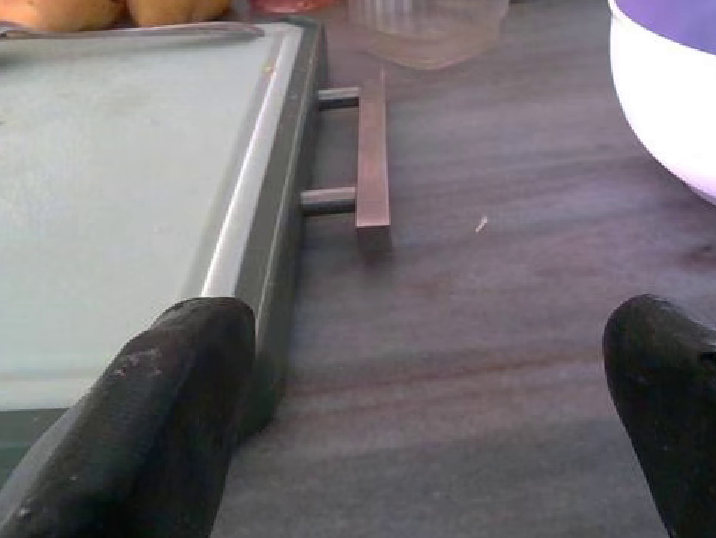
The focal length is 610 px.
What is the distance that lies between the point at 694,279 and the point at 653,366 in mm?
119

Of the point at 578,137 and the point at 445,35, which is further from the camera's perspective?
the point at 445,35

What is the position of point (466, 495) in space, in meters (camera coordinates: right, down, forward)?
(0.025, 0.051, 0.133)

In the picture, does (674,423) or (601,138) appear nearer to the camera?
(674,423)

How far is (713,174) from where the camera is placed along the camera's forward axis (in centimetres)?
18.5

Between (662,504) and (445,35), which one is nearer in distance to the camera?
(662,504)

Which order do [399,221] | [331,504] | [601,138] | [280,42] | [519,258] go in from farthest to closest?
[280,42] → [601,138] → [399,221] → [519,258] → [331,504]

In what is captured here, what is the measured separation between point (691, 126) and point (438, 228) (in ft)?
0.282

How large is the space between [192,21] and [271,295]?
0.282 metres

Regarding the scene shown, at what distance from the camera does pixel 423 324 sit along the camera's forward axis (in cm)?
17.6

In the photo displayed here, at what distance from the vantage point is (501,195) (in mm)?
226

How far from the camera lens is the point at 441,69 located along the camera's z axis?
12.88 inches

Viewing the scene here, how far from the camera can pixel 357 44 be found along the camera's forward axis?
1.194ft

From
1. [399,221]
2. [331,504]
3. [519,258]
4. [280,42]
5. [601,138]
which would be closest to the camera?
[331,504]

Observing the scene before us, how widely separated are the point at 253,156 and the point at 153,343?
15.2 centimetres

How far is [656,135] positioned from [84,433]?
0.636 feet

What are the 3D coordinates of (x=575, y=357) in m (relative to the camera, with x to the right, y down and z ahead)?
(0.060, 0.024, 0.161)

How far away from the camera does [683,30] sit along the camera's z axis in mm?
228

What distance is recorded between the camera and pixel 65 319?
16.2cm

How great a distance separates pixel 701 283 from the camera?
180 millimetres

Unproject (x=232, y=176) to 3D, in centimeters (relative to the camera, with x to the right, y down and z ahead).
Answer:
(-4.3, -3.2, 21.4)

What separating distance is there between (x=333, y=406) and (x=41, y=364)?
0.071m

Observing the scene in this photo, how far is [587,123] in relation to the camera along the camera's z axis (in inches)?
10.45
